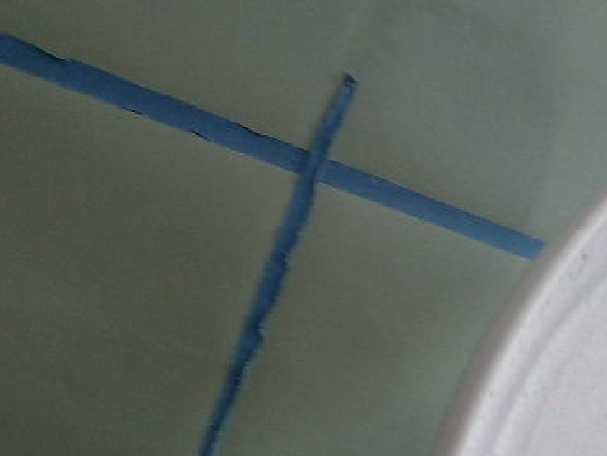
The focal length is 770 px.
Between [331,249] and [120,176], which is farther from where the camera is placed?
[331,249]

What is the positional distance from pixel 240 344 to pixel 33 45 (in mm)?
130

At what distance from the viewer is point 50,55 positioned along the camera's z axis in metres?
0.264

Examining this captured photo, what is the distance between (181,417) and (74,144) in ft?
0.355

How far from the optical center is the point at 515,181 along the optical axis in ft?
1.094

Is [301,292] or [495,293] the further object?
[495,293]

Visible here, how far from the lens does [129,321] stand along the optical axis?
28.2 centimetres

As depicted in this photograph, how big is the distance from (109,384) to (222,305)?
0.163 feet

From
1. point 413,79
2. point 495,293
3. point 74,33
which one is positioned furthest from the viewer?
point 495,293

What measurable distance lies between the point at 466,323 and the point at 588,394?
130mm

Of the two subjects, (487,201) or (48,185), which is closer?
(48,185)

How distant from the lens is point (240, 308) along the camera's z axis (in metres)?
0.296

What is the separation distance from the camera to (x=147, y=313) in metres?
0.284

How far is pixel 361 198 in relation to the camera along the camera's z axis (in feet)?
1.011

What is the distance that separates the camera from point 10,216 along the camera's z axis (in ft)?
0.869

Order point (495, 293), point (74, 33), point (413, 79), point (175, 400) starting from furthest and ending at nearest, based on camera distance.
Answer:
point (495, 293) → point (413, 79) → point (175, 400) → point (74, 33)

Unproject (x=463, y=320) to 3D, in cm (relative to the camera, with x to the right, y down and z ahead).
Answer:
(7.0, 4.0, 33.1)

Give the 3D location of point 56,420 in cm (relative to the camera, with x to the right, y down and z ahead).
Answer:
(-8.8, 6.9, 27.7)

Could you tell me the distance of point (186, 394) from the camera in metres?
0.292

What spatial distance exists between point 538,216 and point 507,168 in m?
0.028

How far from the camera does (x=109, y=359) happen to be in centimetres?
28.1

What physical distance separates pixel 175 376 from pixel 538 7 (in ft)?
0.711

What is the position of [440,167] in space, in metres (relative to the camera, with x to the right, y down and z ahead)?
(0.057, -0.026, 0.319)
